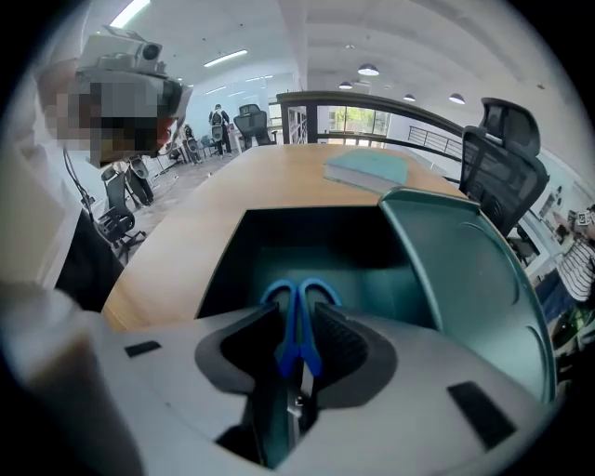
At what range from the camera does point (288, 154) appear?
471 millimetres

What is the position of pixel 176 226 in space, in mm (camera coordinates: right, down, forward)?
(-220, -18, 210)

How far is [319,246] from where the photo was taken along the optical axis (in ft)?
0.564

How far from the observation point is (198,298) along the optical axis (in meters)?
0.121

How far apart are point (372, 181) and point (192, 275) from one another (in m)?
0.321

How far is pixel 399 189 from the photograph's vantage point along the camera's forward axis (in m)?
0.097

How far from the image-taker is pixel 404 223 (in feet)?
0.282

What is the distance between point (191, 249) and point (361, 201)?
27.7cm

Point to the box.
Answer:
[306, 238]

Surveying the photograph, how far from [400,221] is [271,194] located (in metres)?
0.221

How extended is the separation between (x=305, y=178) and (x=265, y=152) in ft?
1.108

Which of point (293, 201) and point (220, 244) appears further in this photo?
point (293, 201)

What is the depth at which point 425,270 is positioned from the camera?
62mm

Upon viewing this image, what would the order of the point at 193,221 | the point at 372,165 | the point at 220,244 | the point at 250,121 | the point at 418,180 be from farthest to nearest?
the point at 250,121 > the point at 418,180 > the point at 372,165 > the point at 193,221 > the point at 220,244

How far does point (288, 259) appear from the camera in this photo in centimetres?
16.3

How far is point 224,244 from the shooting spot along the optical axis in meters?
0.173

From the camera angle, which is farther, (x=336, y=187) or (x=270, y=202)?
(x=336, y=187)

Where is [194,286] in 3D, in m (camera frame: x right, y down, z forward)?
(-0.113, 0.056, 0.131)
